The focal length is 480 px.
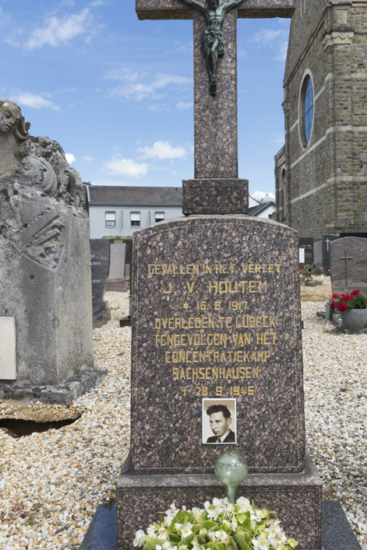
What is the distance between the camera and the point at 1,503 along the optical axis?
325cm

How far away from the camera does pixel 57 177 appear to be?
5.67 metres

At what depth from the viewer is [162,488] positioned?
2534 mm

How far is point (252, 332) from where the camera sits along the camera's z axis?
8.52 ft

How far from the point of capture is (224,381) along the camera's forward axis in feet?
8.59

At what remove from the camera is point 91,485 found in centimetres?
346

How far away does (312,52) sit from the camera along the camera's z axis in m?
22.9

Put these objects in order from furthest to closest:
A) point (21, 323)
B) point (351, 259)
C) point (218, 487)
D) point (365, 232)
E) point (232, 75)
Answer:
point (365, 232) > point (351, 259) > point (21, 323) > point (232, 75) > point (218, 487)

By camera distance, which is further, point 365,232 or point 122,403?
point 365,232

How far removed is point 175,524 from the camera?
2.05 meters

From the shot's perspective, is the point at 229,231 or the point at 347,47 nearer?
the point at 229,231

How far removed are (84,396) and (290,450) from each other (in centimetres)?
320

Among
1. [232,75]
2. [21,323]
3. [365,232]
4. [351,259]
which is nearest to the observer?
[232,75]

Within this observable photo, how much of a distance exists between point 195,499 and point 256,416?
541mm

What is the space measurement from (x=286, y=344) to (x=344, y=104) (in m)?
20.6

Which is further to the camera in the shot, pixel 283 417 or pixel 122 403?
pixel 122 403

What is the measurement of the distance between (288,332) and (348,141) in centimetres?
2014

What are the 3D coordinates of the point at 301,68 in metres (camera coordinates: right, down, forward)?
(6.40, -11.26, 25.46)

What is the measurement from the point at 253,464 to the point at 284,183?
2948 cm

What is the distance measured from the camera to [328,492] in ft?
10.6

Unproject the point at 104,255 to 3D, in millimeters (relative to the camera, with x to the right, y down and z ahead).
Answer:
(-1972, -491, 12143)

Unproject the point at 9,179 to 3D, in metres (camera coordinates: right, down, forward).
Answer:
(-1.87, -1.03, 5.25)

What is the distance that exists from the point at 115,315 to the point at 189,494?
963 centimetres
